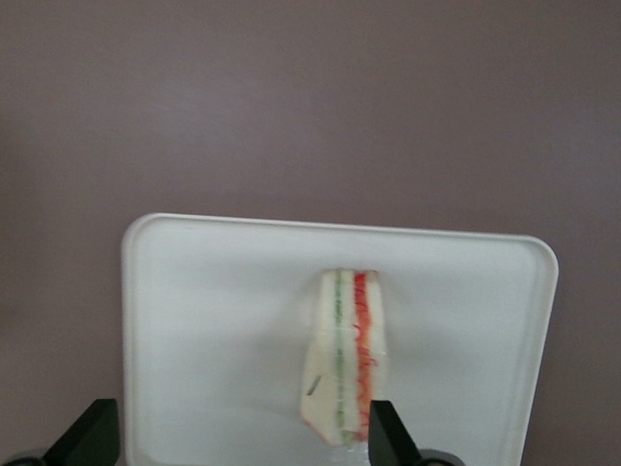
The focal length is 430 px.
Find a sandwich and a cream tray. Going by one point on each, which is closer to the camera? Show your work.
Sandwich: at (345, 356), depth ≈ 32.8 cm
Cream tray: at (210, 329), depth ≈ 38.7 cm
Compare the depths: 32.8 < 38.7
Closer to the camera: sandwich
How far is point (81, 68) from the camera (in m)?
0.344
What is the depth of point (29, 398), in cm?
40.3
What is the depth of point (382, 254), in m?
0.370
